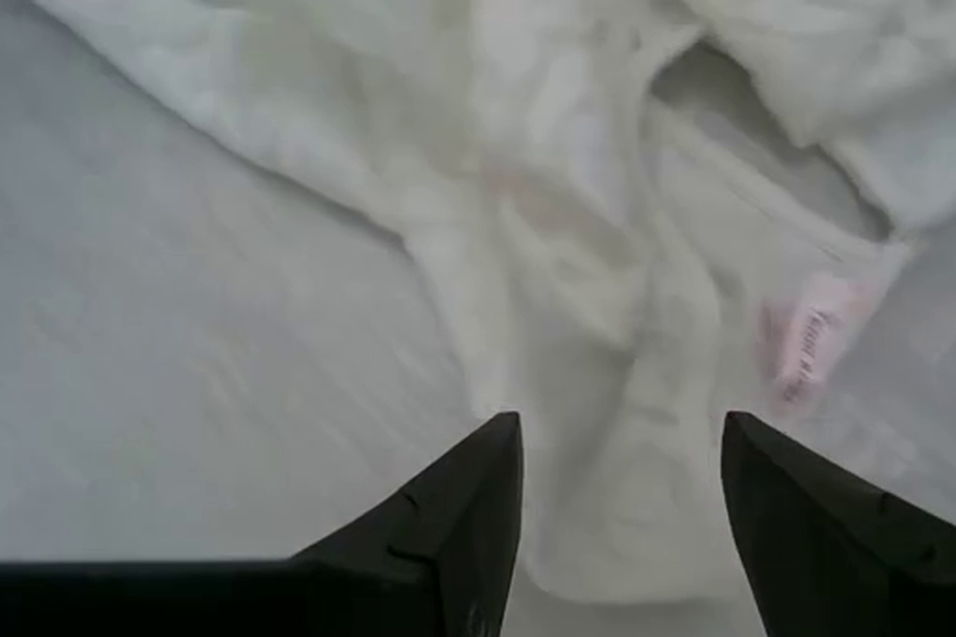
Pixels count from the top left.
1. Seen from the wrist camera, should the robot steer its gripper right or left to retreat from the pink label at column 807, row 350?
Left.
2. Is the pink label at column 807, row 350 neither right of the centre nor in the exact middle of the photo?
No.
